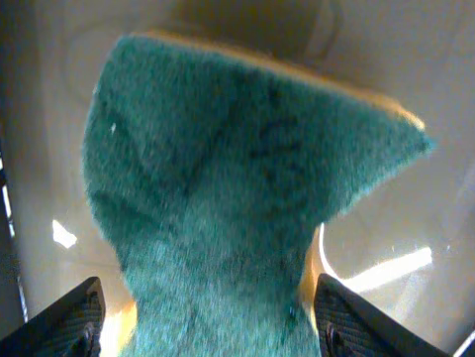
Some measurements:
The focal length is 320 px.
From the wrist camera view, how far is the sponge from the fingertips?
Measured at the fingertips, my distance to the sponge is 1.9 inches.
